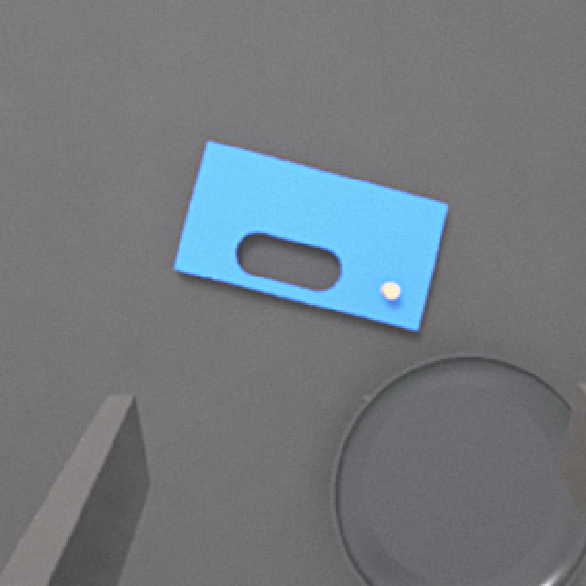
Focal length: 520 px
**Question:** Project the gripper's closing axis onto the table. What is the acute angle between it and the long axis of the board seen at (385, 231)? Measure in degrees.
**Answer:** 16

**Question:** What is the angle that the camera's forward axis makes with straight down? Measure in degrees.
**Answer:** 2

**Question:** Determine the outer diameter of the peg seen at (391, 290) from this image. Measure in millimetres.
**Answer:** 9

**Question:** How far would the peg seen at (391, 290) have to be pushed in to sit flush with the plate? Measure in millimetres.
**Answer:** 9

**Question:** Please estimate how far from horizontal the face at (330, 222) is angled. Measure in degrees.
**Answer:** 0

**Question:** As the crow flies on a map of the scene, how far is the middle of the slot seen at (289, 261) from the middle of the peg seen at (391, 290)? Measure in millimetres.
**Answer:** 62

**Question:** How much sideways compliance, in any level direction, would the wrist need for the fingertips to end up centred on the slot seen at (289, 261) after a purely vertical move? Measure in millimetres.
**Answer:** 45

